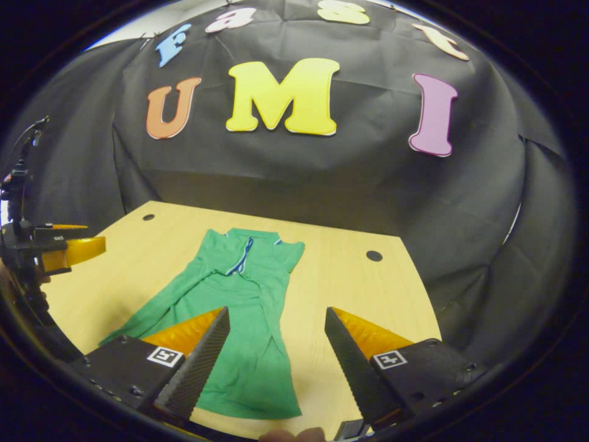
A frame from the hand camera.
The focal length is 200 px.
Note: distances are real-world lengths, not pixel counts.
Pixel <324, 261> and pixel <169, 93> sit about 35.3 inches from each other.
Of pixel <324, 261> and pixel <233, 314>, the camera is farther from pixel <324, 261>.
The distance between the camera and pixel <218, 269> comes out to 16.3 inches.
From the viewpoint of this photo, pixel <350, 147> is 20.1 inches away.
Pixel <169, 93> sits 19.1 inches from the camera.
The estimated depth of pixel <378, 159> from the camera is 20.1 inches.
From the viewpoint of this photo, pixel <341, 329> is 4.2 inches away.
